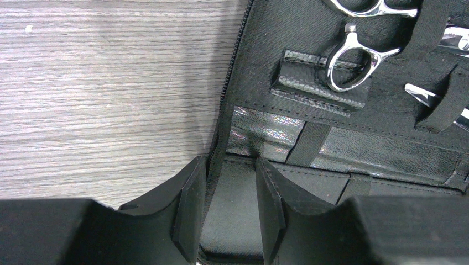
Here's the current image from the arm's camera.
forward reach from the fingertips to the scissors at (454,41) (cm):
3.5
TCP lateral offset to the scissors at (454,41) (cm; count left as positive):
-11.9
